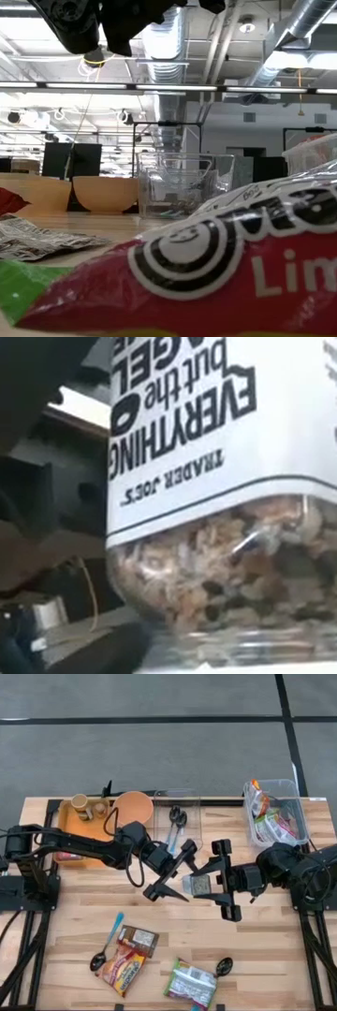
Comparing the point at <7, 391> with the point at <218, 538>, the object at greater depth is the point at <7, 391>.
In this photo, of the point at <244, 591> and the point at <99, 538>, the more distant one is the point at <99, 538>.
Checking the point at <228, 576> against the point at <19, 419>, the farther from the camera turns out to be the point at <19, 419>.
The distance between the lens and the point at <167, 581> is 8.4 centimetres.
